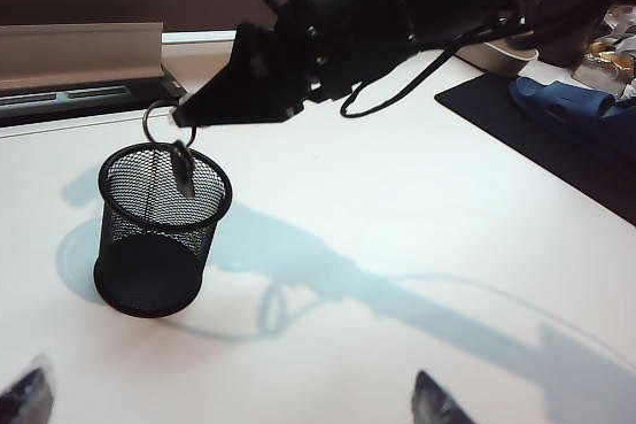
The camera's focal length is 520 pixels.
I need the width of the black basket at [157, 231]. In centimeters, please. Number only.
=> 7.4
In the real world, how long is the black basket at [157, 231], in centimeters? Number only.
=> 12.7
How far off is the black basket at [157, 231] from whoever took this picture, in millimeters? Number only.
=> 334
